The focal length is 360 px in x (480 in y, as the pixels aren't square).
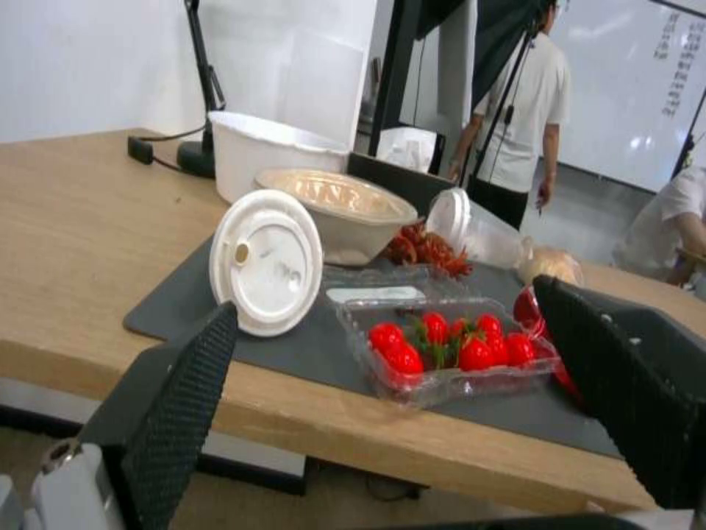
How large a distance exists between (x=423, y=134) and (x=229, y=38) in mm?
438

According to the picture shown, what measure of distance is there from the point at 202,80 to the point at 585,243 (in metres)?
3.206

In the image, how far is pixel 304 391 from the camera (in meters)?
0.246

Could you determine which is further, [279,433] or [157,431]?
[279,433]

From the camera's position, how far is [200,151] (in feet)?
2.029

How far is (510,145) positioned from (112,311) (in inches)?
80.09

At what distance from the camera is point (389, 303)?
322mm

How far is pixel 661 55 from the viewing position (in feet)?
7.436

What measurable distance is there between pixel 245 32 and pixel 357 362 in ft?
2.218

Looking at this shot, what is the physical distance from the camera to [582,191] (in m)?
2.847

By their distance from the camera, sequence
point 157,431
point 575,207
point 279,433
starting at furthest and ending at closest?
1. point 575,207
2. point 279,433
3. point 157,431

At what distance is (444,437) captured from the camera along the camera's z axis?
9.57 inches

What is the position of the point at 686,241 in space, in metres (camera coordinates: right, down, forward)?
(1.384, -0.097, 1.477)

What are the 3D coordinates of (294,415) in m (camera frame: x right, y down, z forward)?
(-0.038, 0.068, 0.225)

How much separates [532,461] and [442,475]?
6.7 cm

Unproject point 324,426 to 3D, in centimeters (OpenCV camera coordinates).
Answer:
(-1.9, 7.4, 22.6)

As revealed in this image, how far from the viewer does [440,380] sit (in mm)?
240

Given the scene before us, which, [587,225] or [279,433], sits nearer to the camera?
[279,433]

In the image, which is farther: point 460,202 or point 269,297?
point 460,202

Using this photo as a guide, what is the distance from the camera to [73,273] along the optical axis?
0.288 meters

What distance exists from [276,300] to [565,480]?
221 mm

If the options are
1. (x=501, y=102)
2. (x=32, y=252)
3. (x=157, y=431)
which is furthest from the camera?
(x=501, y=102)

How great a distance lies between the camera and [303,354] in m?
0.276
